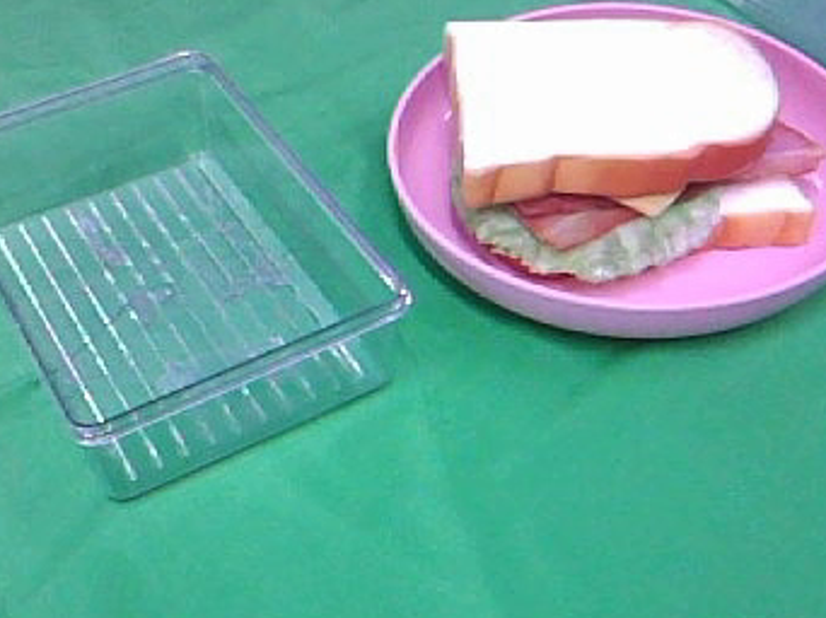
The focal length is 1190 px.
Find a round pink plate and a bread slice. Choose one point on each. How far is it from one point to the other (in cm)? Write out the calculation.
Round pink plate: at (708, 290), depth: about 49.1 cm
Bread slice: at (607, 107), depth: about 49.4 cm
Gap in the image plane: about 8.7 cm
Depth gap = 49.4 - 49.1 = 0.3 cm
Straight-line distance = sqrt(gap in the image plane^2 + depth gap^2) = sqrt(8.7^2 + 0.3^2) = 8.7 cm
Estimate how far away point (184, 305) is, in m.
0.503
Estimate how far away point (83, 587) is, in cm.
41.5
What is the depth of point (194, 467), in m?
0.444
